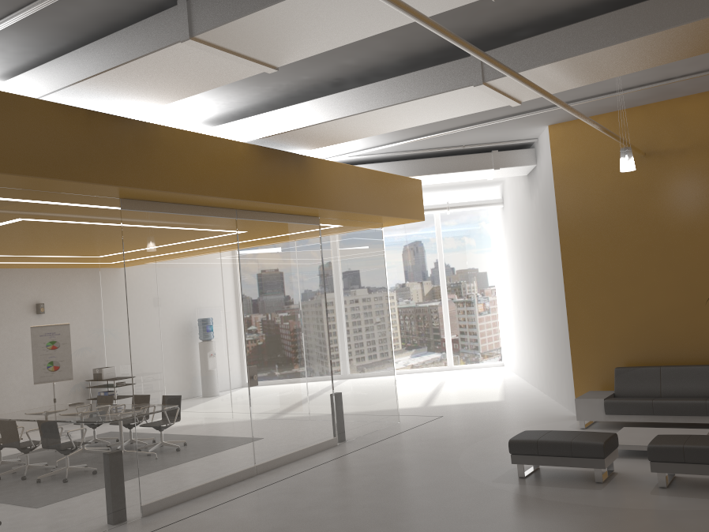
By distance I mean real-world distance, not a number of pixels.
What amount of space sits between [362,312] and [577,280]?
3.33m

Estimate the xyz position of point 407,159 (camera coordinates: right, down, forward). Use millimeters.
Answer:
(958, -1921, 12568)

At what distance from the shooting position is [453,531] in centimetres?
587

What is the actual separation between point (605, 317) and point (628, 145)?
2.64m

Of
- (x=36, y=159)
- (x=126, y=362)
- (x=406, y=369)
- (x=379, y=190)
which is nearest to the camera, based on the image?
(x=36, y=159)

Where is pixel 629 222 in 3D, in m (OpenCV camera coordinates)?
(4.03, -0.64, 10.19)

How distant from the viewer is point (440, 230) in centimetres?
1893

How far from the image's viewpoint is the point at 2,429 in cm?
608

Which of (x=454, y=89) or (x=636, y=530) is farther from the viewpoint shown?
(x=454, y=89)

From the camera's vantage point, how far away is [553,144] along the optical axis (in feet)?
35.5

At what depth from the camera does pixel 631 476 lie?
7.04 meters

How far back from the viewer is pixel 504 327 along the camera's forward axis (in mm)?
17820

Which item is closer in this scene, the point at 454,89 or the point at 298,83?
the point at 454,89

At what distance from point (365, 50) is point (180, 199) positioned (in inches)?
101

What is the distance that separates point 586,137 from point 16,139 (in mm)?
7893

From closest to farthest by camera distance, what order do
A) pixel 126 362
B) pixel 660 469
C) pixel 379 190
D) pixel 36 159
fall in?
pixel 36 159
pixel 660 469
pixel 126 362
pixel 379 190

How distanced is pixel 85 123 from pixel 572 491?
18.9 ft

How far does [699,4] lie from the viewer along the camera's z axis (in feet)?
18.7

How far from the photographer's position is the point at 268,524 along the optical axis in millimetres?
6535

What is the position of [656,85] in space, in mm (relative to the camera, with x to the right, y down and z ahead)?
(3884, -2320, 8944)

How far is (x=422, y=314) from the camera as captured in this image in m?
18.9

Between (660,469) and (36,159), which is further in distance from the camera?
(660,469)

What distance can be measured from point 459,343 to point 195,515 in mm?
12553
